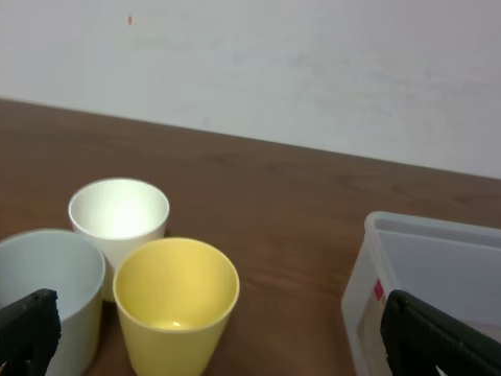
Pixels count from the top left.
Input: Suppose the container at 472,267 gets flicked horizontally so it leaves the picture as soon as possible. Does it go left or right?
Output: Right.
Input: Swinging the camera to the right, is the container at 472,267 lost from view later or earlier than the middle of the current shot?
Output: Later.
